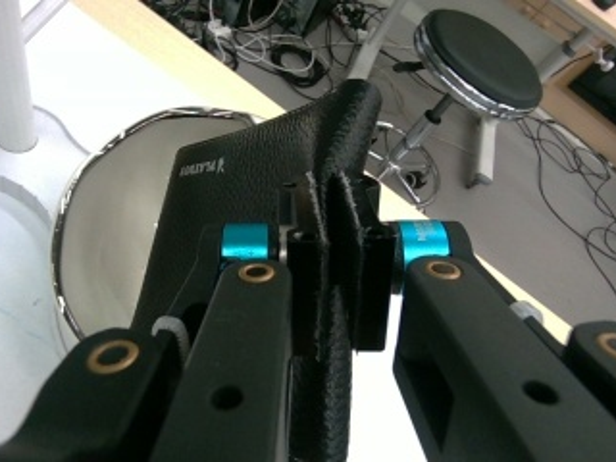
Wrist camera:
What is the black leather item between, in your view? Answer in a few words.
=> Your two gripper jaws
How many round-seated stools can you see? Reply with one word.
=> One
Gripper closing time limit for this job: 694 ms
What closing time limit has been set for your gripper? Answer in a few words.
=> 694 ms
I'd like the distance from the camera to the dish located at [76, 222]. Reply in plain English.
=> The distance between the lens and the dish located at [76, 222] is 16 centimetres.
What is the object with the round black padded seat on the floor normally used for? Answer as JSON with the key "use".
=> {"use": "sitting on"}
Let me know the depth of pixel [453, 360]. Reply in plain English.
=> The depth at pixel [453, 360] is 6 centimetres.
